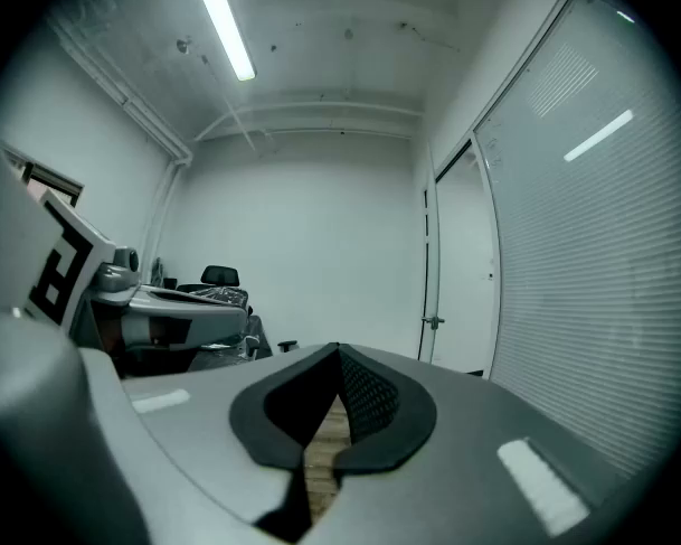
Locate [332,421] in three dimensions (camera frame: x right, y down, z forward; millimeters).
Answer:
(-65, 1245, 1158)

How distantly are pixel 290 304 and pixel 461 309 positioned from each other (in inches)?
61.37

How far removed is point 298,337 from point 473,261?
172.3 cm

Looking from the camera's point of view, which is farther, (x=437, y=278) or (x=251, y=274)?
(x=251, y=274)

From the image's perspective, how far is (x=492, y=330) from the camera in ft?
2.320

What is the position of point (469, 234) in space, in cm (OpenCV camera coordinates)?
(89.3, -25.8, 98.9)

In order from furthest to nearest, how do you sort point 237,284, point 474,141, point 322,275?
point 322,275, point 237,284, point 474,141

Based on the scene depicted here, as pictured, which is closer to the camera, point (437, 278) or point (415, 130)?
point (437, 278)

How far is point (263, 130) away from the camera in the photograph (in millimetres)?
1669

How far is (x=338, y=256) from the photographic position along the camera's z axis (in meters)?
1.757

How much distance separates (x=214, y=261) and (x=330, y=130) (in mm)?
2211

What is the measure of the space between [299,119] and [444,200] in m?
1.904

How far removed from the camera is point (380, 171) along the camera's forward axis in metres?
1.806

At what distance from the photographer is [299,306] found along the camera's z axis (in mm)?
1742

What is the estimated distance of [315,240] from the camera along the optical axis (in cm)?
177.4

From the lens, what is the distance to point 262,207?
1.806 metres

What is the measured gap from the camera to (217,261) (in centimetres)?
178.0

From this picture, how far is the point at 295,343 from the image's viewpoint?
5.572 feet

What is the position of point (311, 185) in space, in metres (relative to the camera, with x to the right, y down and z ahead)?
(-0.340, -1.015, 1.812)

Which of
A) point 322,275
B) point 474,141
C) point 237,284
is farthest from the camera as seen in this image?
point 322,275

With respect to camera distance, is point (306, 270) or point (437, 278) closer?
point (437, 278)

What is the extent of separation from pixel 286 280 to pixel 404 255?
1.279m

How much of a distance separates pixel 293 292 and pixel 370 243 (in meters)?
0.970
